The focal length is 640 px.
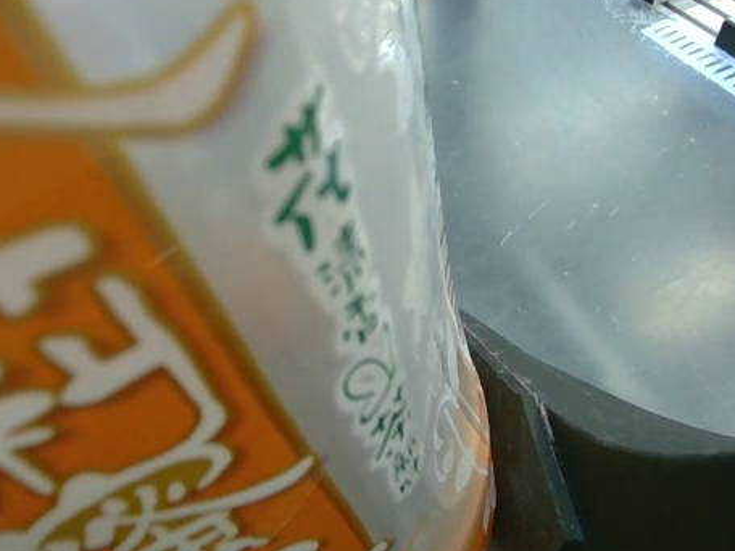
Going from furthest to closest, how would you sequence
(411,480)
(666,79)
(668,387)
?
(666,79) → (668,387) → (411,480)

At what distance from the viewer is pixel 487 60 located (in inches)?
24.98

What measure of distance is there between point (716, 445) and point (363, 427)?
43 mm

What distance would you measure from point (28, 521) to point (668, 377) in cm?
43.0

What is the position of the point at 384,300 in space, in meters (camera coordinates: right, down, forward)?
(0.002, 0.003, 0.068)

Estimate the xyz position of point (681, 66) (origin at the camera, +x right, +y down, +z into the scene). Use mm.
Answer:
(296, -198, 612)

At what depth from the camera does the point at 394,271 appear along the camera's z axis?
0.068 m

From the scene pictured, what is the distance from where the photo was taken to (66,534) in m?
0.058

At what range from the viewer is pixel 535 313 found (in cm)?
45.6

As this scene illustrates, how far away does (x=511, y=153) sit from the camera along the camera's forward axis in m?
0.553

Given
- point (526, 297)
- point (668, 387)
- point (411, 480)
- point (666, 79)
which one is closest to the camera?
point (411, 480)

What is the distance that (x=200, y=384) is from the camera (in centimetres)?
5.7

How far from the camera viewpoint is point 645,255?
481 mm

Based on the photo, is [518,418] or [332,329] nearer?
[332,329]

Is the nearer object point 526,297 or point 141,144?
point 141,144

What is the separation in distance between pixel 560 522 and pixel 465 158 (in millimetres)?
495

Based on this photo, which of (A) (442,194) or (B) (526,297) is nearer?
(B) (526,297)

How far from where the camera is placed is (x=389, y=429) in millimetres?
73

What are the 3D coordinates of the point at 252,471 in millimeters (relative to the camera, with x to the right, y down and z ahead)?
(-12, 20, 64)

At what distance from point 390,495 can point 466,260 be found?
1.370 ft

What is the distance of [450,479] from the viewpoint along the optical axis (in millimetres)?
86

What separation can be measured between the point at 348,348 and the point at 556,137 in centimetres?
53.9
